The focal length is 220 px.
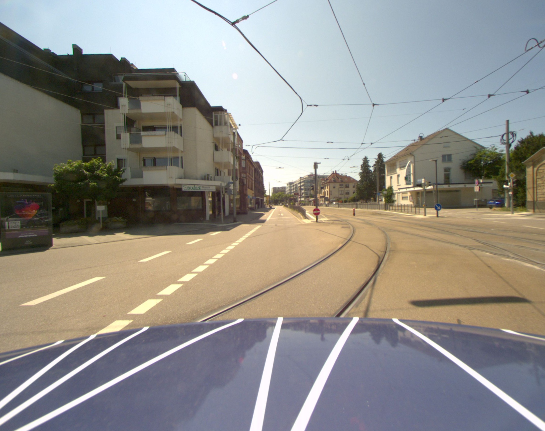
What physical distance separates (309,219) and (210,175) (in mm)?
10291

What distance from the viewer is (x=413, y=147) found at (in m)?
40.9

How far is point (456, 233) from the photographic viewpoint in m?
9.26

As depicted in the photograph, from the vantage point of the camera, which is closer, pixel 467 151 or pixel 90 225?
pixel 90 225

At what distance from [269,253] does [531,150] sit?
27504mm

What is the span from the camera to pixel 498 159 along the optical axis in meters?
33.9

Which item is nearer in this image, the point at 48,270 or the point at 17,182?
the point at 48,270

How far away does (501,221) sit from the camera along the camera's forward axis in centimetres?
1245

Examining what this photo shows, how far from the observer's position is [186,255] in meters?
8.11

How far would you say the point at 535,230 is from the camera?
9256mm

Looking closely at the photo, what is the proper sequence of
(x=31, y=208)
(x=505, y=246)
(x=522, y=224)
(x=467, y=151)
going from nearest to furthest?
1. (x=505, y=246)
2. (x=31, y=208)
3. (x=522, y=224)
4. (x=467, y=151)

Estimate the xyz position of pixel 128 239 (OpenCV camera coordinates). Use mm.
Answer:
(-7747, 1280, 12417)

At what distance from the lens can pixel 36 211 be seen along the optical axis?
992cm

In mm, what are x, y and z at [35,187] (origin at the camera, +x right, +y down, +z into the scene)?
(-16605, -2002, 16286)

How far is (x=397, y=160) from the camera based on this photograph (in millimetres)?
45230

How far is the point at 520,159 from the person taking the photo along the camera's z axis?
66.7ft

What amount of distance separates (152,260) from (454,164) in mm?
48239

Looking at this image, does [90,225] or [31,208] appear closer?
[31,208]

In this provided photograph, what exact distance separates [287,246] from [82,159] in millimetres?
21411

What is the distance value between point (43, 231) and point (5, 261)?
84.7 inches

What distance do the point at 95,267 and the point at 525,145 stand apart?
107 feet

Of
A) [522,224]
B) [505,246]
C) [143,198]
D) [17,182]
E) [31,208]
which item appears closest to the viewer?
[505,246]

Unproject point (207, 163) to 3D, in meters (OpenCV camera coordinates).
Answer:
(-6.46, -5.16, 22.27)
